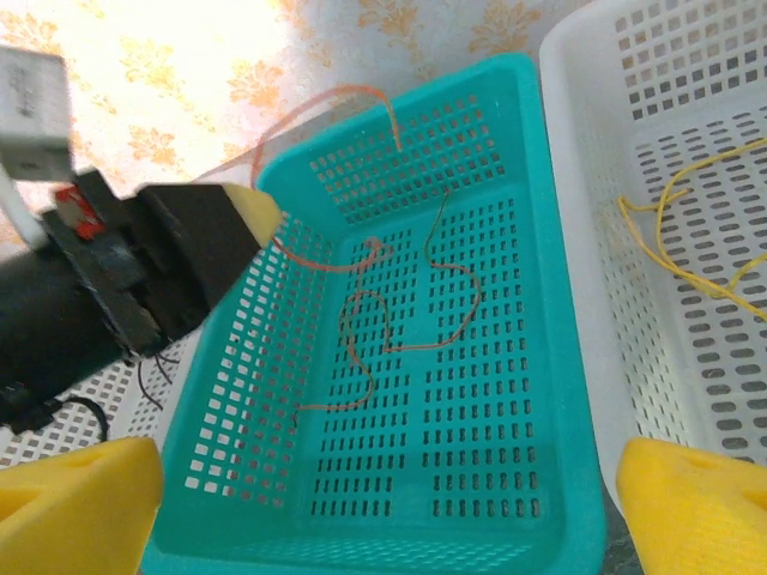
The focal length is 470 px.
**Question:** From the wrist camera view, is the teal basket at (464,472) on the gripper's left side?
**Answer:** Nope.

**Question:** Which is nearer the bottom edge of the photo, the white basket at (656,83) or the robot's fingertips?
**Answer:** The robot's fingertips are closer to the bottom edge than the white basket at (656,83).

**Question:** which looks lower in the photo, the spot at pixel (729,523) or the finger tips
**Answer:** The spot at pixel (729,523) is lower in the photo.

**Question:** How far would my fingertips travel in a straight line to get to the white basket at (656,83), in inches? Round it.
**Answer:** Around 15 inches to the white basket at (656,83).

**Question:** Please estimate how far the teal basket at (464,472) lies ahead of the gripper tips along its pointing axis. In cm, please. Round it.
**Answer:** Around 15 centimetres to go.

